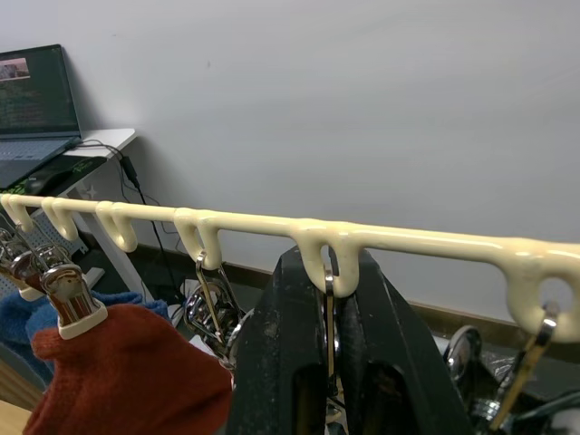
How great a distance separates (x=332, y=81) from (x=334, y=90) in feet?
0.066

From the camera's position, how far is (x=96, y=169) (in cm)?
86.4

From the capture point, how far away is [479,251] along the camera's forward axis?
6.5cm

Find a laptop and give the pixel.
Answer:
(32, 91)

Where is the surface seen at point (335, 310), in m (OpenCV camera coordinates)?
(0.010, 0.020, 0.075)

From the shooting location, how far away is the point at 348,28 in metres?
0.687

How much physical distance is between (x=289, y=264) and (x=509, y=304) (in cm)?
4.6

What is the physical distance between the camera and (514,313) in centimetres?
7.0

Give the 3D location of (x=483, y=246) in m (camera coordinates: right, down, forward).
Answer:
(0.036, 0.006, 0.065)

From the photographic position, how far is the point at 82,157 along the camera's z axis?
0.907 metres

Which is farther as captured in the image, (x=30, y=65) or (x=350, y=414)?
(x=30, y=65)

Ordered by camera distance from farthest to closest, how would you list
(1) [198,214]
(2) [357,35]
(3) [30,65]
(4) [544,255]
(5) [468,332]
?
1. (3) [30,65]
2. (2) [357,35]
3. (5) [468,332]
4. (1) [198,214]
5. (4) [544,255]

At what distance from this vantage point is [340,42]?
0.707 metres

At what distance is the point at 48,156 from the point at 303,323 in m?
1.073

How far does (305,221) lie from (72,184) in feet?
3.012

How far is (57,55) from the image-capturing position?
0.945m

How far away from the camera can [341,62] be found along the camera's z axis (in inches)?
28.74

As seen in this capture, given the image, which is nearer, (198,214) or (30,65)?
(198,214)
